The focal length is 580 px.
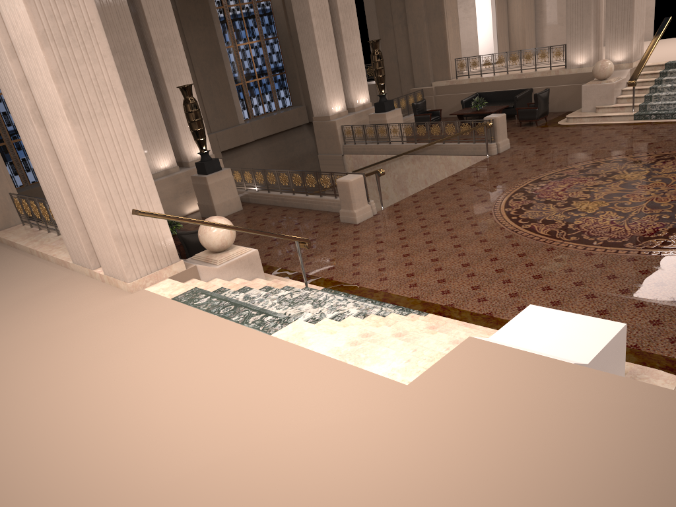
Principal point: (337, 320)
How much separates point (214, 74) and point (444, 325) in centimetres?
1838

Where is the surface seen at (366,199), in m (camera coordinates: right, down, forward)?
(0.52, -2.24, 10.80)

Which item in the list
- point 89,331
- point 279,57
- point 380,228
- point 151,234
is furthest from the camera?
point 279,57

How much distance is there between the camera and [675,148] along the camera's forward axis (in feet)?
37.0

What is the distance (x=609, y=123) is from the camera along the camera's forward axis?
46.4 ft

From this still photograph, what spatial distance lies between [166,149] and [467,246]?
8.08 metres

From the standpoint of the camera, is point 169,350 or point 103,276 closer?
point 169,350

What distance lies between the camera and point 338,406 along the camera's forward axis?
399cm

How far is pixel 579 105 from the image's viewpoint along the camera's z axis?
16048 millimetres

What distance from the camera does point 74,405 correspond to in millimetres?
4692

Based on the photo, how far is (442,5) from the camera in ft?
59.1

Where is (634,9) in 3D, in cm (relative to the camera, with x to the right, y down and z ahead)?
(729, -763, 1429)

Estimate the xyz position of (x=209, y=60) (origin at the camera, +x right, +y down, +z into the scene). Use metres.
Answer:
(-4.61, -9.33, 20.89)

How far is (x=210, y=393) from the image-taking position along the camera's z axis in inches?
176

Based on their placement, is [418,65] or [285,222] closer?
[285,222]

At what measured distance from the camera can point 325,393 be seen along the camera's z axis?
4157mm

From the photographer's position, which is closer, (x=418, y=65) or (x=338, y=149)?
(x=338, y=149)

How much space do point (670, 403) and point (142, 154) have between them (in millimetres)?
5715

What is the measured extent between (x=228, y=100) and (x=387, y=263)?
51.5 feet

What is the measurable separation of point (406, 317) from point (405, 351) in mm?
1384

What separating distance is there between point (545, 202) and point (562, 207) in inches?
16.4

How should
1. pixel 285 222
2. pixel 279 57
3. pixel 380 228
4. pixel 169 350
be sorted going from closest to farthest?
pixel 169 350
pixel 380 228
pixel 285 222
pixel 279 57

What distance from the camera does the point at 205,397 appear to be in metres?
4.42
